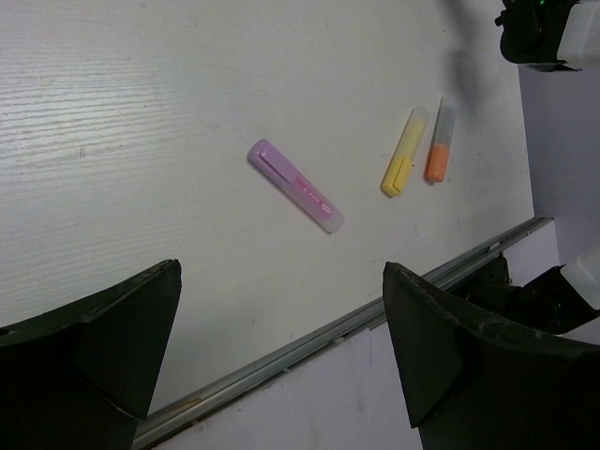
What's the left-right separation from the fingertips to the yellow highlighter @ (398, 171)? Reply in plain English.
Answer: Laterally, the yellow highlighter @ (398, 171) lies away from the gripper tips by 12.2 centimetres to the right.
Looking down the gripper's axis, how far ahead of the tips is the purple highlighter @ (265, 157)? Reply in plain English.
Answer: Counting only the direction the gripper points, the purple highlighter @ (265, 157) is ahead of the jaw tips by 16.7 centimetres.
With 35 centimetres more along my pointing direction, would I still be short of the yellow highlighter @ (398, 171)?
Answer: No
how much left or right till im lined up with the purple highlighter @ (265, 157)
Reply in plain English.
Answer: Measured sideways from the fingers, the position of the purple highlighter @ (265, 157) is 1.9 centimetres to the left.
